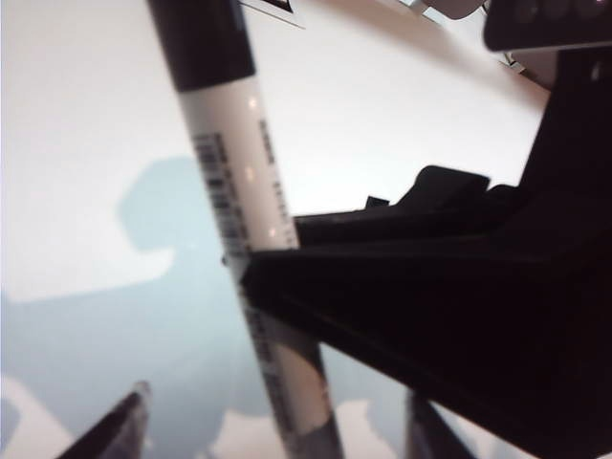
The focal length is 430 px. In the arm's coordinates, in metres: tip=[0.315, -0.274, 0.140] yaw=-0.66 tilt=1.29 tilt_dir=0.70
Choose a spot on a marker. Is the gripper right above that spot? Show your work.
Marker: at (203, 32)
Going straight down, the gripper lands at: (271, 404)
Error right in the image ≈ -0.046 m
Error up in the image ≈ 0.029 m
Image right, in the arm's axes = (cos(yaw), sin(yaw)) = (cos(-0.66), sin(-0.66)) = (0.790, -0.613)
Image up, in the arm's axes = (-sin(yaw), cos(yaw)) = (0.613, 0.790)
Move = error right · image right + error up · image up = -0.046 · (0.790, -0.613) + 0.029 · (0.613, 0.790) = (-0.019, 0.051) m
Goal = tip + move = (0.315, -0.274) + (-0.019, 0.051) = (0.296, -0.223) m
Length of the move = √((-0.019)² + 0.051²) = 0.054 m
Lined up (within 0.02 m)? 0.054 ≥ 0.02, so no
